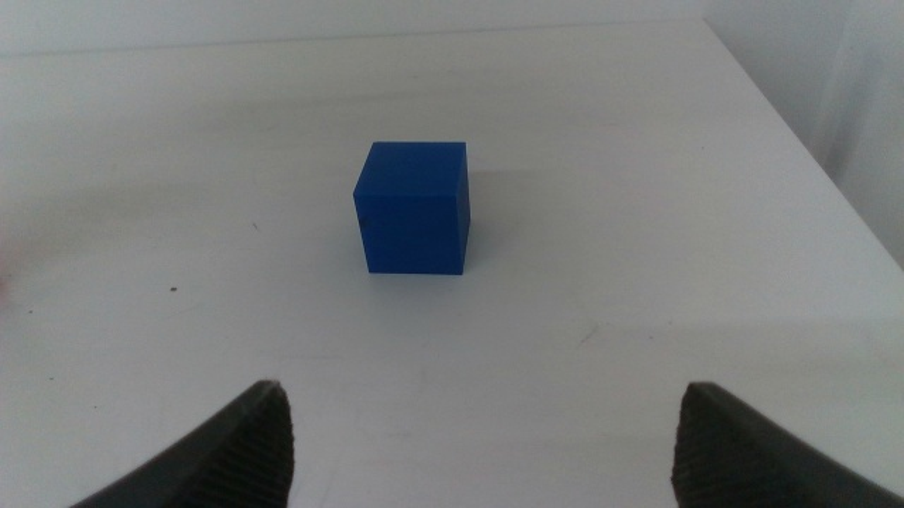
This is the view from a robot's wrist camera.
Question: Tell me the sideways distance I'd have to cover to line up with the blue cube. (Unit: metres)
Answer: 0.026 meters to the left

Question: If we only count the gripper's forward direction, how far is the blue cube from the fingertips in metres?
Answer: 0.200 meters

